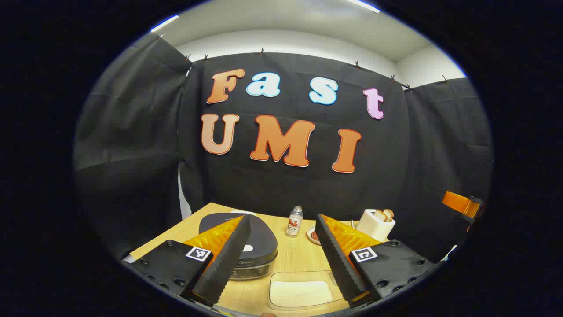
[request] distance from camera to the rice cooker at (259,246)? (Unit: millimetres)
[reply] 317mm.
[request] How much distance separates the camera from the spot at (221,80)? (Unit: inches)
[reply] 32.8in.
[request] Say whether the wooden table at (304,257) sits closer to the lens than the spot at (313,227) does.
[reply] Yes.
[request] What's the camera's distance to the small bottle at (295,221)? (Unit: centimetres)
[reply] 56.6cm.
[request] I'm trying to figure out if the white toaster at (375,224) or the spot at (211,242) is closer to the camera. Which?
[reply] The spot at (211,242).
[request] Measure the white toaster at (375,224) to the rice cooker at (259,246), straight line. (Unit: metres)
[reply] 0.508m.
